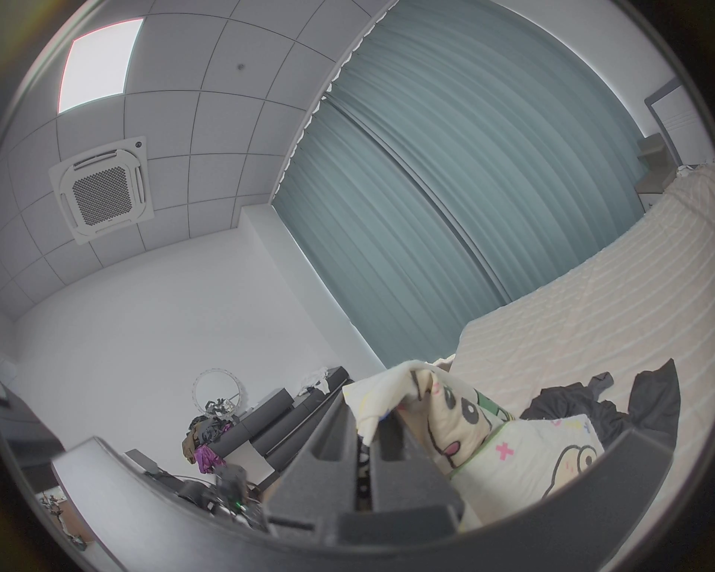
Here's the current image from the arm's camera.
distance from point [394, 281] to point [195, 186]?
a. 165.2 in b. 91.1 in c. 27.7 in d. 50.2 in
b
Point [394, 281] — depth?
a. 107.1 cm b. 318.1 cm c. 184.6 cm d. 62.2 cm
c
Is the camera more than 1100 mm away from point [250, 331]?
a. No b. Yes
b
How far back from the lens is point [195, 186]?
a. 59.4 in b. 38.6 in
a
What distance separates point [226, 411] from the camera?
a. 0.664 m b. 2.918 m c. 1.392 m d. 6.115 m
c
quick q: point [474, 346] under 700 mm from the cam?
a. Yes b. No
b
